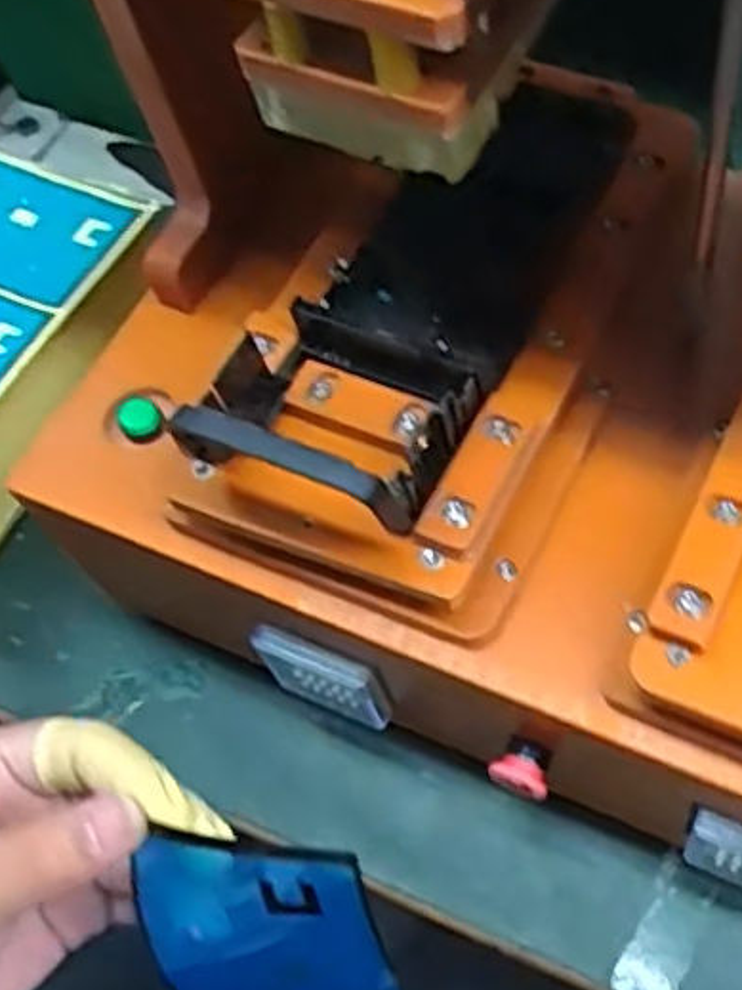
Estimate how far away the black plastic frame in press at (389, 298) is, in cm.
39.6
